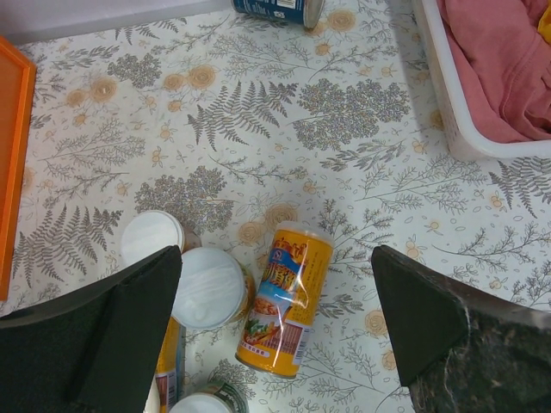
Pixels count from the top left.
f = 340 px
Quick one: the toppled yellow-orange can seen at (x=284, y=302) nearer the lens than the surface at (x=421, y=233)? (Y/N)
Y
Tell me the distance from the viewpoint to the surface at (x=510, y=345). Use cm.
6.1 centimetres
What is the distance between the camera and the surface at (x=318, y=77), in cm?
45.9 centimetres
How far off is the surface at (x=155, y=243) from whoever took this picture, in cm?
33.8 centimetres
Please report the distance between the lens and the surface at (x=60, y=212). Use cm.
44.0 centimetres
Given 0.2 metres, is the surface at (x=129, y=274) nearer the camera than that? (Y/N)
Y
